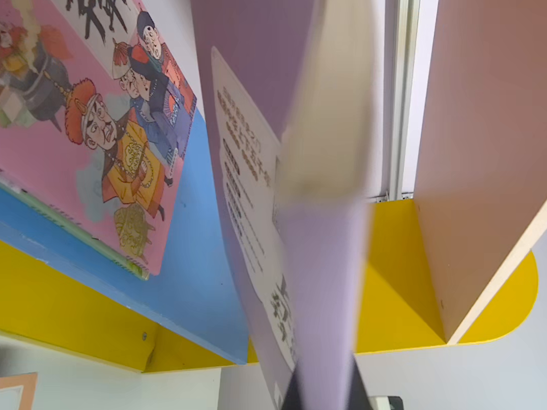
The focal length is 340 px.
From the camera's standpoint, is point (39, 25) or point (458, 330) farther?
point (458, 330)

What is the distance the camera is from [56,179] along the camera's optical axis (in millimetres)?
190

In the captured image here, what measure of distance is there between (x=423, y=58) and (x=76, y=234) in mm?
542

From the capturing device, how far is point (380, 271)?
1.570 feet

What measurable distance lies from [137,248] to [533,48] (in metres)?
0.258

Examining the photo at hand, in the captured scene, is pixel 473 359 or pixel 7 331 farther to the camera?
pixel 473 359

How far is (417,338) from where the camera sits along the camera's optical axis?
0.424m

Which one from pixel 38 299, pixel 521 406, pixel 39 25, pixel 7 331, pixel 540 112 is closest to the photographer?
pixel 540 112

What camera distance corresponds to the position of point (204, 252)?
0.369m

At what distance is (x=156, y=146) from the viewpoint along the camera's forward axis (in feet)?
0.901

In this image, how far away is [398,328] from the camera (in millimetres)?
436

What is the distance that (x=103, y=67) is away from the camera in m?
0.222

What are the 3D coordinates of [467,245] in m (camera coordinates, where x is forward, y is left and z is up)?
(0.281, -0.171, -0.033)

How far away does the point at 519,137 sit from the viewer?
0.551 ft

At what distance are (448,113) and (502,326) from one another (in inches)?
10.93

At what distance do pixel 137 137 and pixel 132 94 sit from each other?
0.027 meters

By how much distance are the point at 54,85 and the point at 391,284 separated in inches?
16.65

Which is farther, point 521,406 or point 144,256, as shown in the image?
point 521,406

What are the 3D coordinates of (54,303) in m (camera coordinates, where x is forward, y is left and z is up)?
(0.370, 0.204, -0.086)

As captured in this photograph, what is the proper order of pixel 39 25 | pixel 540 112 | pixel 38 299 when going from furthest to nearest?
pixel 38 299
pixel 39 25
pixel 540 112

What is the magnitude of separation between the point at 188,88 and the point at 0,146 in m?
0.192

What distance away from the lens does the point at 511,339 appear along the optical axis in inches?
26.44

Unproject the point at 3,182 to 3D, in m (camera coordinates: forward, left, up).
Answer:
(0.172, 0.119, 0.011)
